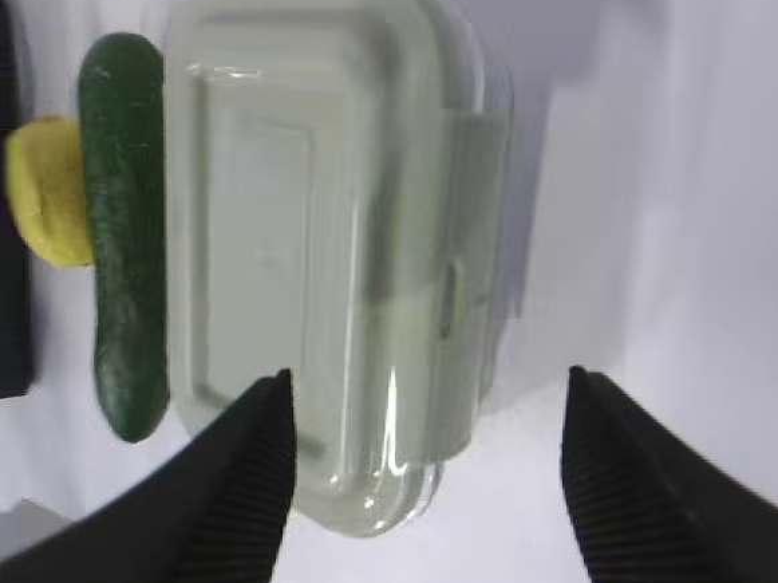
<question>In the camera on the hand, the cucumber seen at [121, 97] is how much up or down from the gripper center line in meters? No need to be exact. Number only. Count up as positive.</question>
<answer>+0.03</answer>
<question>I need to know whether the yellow lemon is less than 0.1 m from the hand's fingertips. Reply YES or NO.</question>
<answer>NO.</answer>
<question>Is the gripper currently to the right of the cucumber seen at [121, 97], so that it must move left? Reply YES or NO.</question>
<answer>YES.</answer>
<question>How far ahead, along the approach direction, is the cucumber seen at [121, 97] from the gripper fingers in meters? No need to be exact. Number only.</question>
<answer>0.15</answer>
